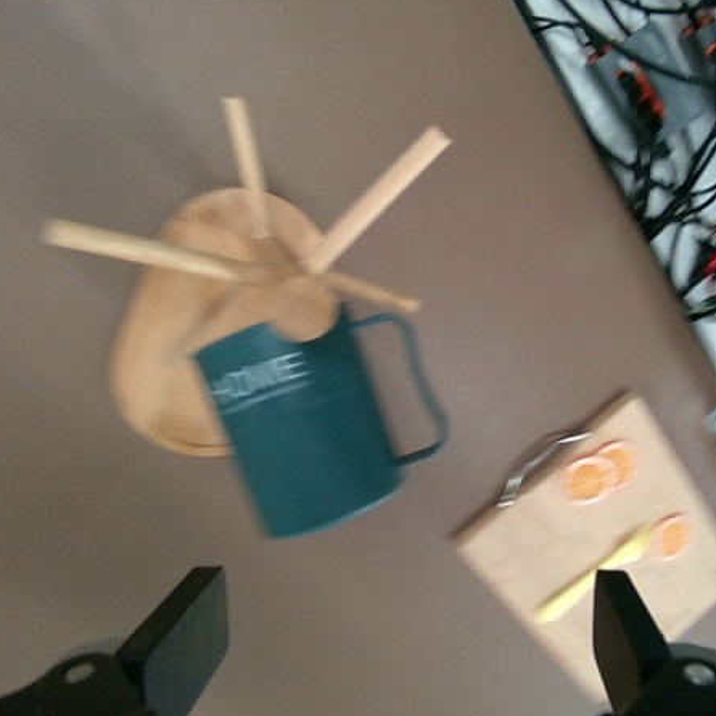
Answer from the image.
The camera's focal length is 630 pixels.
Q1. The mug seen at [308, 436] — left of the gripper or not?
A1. yes

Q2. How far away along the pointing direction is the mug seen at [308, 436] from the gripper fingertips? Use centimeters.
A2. 11.9

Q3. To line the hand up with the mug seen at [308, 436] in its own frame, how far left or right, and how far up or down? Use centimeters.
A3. left 5.3 / up 2.2

